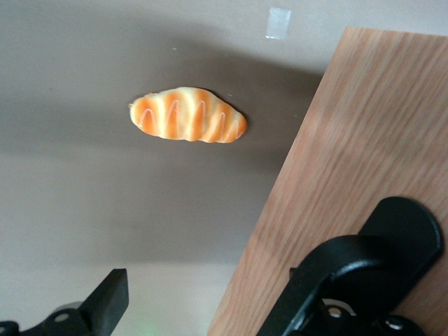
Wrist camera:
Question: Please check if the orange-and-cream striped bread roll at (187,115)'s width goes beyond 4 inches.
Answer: Nope.

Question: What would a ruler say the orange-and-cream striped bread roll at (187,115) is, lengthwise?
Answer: I'd say 5.3 inches.

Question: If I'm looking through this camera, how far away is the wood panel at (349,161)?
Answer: It's about 5.2 inches away.

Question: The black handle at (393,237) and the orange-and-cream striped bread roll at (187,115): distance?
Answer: Straight line: 9.2 inches.

